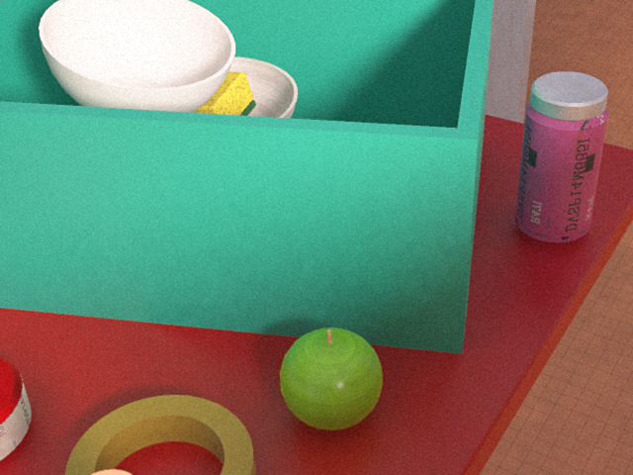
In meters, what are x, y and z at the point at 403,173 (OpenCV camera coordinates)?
(0.053, -0.039, 0.575)

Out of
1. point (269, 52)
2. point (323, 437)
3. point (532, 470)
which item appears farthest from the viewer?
point (532, 470)

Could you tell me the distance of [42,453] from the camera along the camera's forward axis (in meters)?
0.592

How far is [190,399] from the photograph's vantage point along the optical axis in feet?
1.943

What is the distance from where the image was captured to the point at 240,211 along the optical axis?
61.5 cm

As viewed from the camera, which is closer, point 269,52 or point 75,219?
point 75,219

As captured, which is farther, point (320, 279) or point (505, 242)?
point (505, 242)

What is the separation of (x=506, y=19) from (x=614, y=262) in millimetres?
522

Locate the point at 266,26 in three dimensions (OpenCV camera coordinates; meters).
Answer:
(-0.045, -0.191, 0.850)

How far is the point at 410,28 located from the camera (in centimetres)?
82.5

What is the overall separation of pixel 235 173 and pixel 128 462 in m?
0.193

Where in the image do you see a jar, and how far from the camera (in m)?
(561, 156), 0.697 m

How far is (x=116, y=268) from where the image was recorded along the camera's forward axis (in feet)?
2.185

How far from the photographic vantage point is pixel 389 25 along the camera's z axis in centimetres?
82.7

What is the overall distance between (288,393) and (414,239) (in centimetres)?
12.6

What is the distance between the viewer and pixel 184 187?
613 millimetres

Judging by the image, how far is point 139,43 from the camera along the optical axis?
0.767m

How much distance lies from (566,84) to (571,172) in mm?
65
